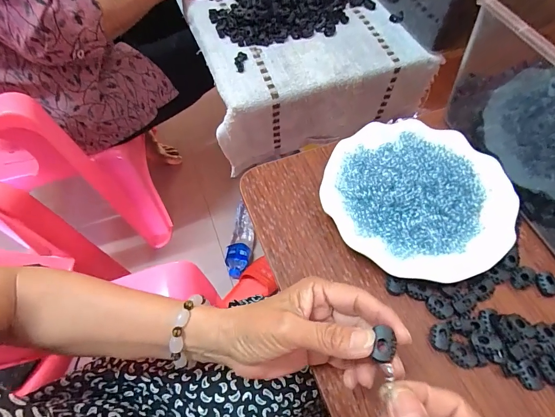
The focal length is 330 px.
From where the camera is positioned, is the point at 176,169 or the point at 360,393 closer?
the point at 360,393

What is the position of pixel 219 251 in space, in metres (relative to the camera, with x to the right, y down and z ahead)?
(-0.163, 0.121, 0.929)

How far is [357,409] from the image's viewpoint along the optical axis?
0.27 metres

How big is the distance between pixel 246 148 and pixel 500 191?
35.8 centimetres

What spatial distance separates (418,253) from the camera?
0.31 meters

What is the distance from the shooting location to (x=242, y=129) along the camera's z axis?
1.674ft

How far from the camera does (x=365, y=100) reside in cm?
55.0

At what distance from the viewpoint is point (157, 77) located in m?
0.62

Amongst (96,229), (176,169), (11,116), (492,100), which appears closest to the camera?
(492,100)

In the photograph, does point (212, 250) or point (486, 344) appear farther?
point (212, 250)

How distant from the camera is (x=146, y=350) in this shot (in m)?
0.28

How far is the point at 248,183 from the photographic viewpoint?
0.37 metres

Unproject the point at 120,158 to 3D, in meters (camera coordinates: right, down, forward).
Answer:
(-0.316, -0.101, 0.673)

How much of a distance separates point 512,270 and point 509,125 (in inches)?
5.93

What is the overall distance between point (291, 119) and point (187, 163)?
59.1 cm

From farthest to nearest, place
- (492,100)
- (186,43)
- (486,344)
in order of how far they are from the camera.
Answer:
(186,43) → (492,100) → (486,344)

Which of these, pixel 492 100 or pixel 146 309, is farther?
pixel 492 100

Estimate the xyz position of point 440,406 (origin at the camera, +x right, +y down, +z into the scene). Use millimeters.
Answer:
(92, 112, 189)

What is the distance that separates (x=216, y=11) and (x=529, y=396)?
649mm

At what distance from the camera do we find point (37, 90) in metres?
0.53

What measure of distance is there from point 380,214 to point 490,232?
105 millimetres

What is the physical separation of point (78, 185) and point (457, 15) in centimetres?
84.6

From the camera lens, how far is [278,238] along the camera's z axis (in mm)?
340
